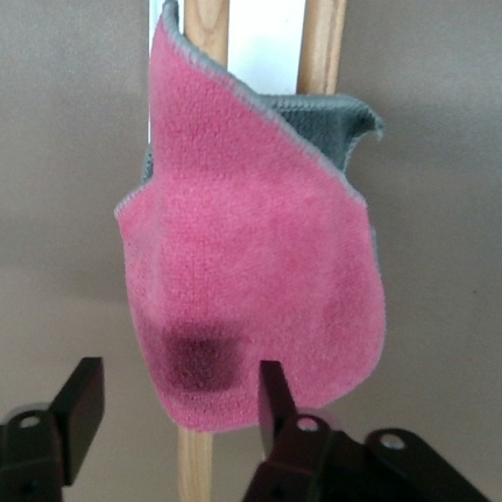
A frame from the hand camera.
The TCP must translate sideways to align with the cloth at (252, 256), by 2.6 centimeters right.
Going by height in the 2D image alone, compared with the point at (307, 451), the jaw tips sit higher.
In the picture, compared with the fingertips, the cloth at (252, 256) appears higher.
